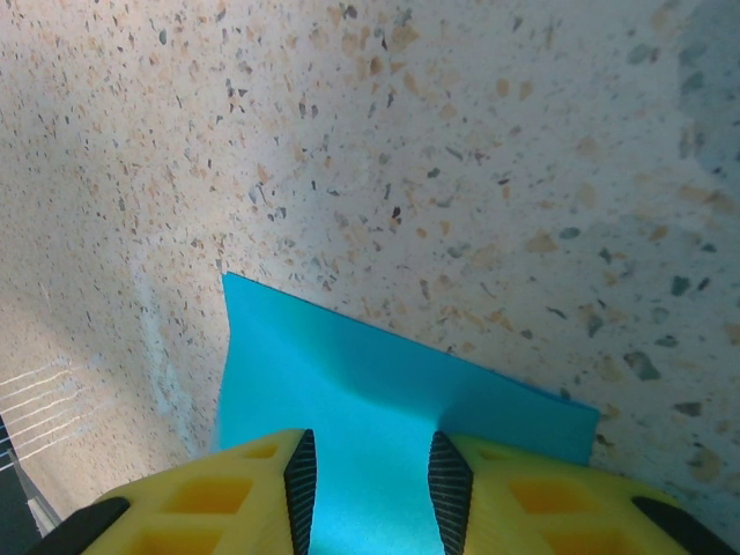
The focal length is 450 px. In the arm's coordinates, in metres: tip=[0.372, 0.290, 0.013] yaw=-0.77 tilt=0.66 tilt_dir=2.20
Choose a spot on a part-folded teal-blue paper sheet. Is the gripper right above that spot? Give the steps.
Part-folded teal-blue paper sheet: pixel (374, 392)
Going straight down, the gripper lands at: (394, 435)
Offset right in the picture ≈ -0.006 m
Offset up in the picture ≈ 0.009 m
Picture right, in the arm's axes = (cos(yaw), sin(yaw)) = (cos(-0.77), sin(-0.77)) = (0.718, -0.696)
Picture up, in the arm's axes = (-sin(yaw), cos(yaw)) = (0.696, 0.718)
Move = offset right * picture right + offset up * picture up = -0.006 * (0.718, -0.696) + 0.009 * (0.696, 0.718) = (0.002, 0.011) m
New position = tip + move = (0.372, 0.290) + (0.002, 0.011) = (0.374, 0.301) m
Length of the move = sqrt(0.002^2 + 0.011^2) = 0.011 m
Lined up (within 0.02 m)? 0.011 < 0.02, so yes
